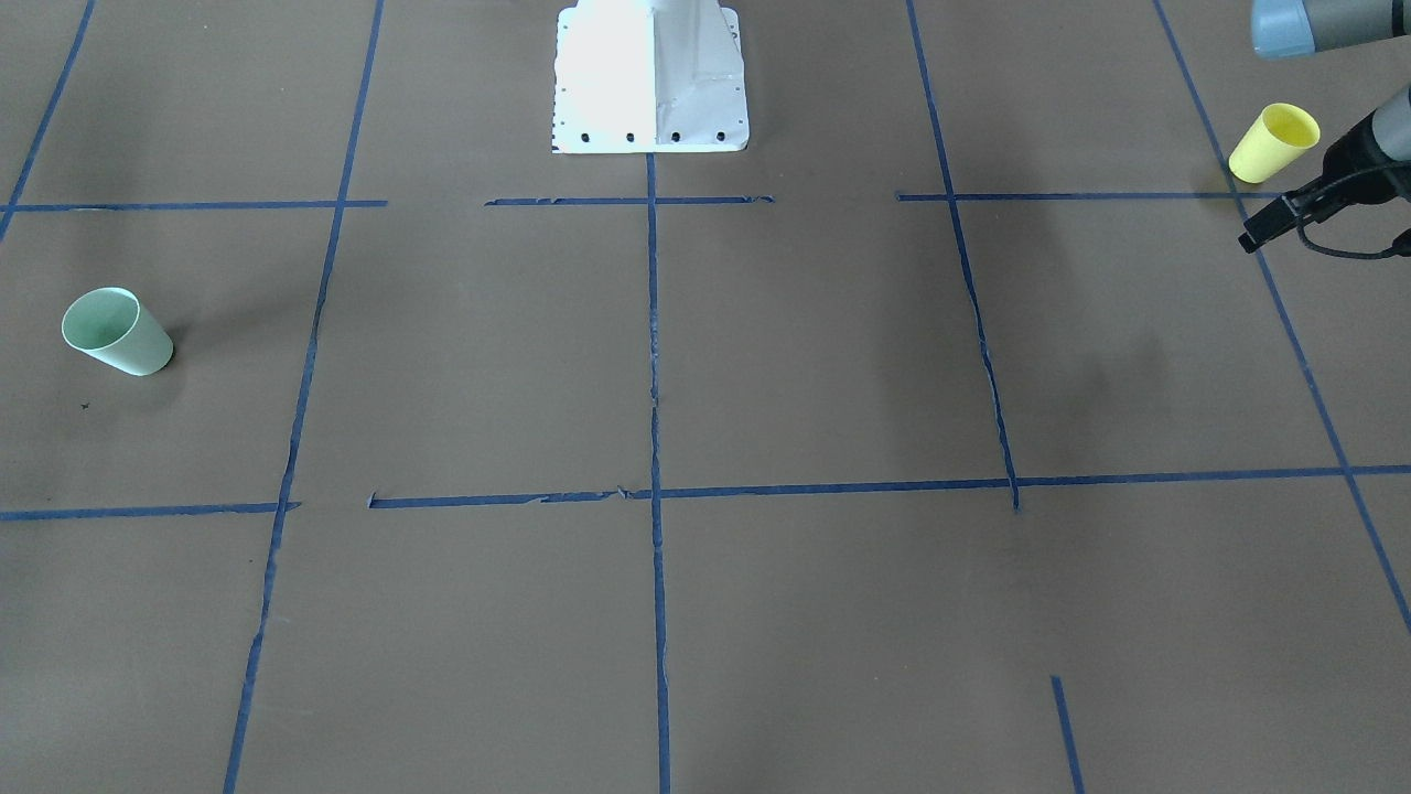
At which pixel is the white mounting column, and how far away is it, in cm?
(632, 76), 100.4 cm
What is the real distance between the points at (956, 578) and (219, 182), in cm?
102.0
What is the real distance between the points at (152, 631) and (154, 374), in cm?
29.0
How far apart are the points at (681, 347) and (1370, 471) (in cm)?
81.5
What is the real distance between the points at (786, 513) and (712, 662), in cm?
17.4
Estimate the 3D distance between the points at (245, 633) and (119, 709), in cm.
12.3
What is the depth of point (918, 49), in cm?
112.9
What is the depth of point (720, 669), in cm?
76.0
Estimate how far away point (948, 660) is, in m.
0.775
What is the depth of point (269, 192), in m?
0.971
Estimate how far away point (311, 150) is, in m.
1.006
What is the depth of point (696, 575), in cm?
80.1
